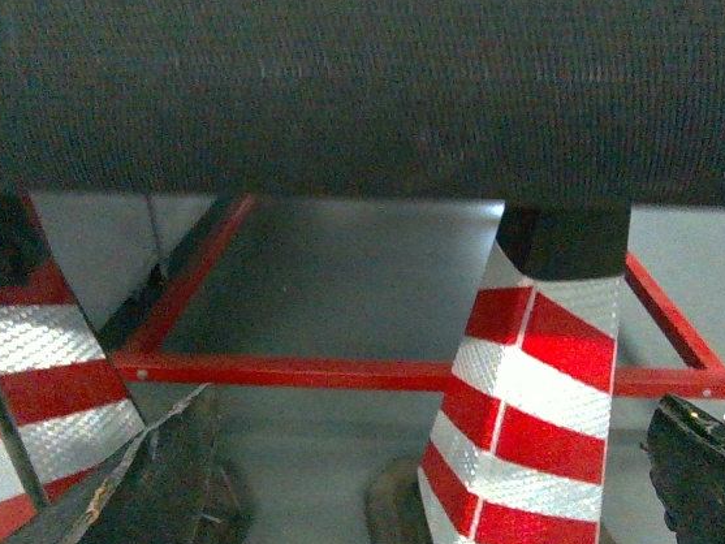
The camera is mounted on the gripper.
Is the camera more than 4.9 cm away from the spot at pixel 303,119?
yes

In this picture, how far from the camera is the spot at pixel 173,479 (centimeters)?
8.5 cm

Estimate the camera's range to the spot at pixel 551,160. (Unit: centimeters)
12.3 cm

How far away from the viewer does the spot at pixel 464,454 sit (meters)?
0.598 m

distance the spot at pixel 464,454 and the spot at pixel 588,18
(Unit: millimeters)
563 mm

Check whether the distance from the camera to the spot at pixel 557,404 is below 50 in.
yes

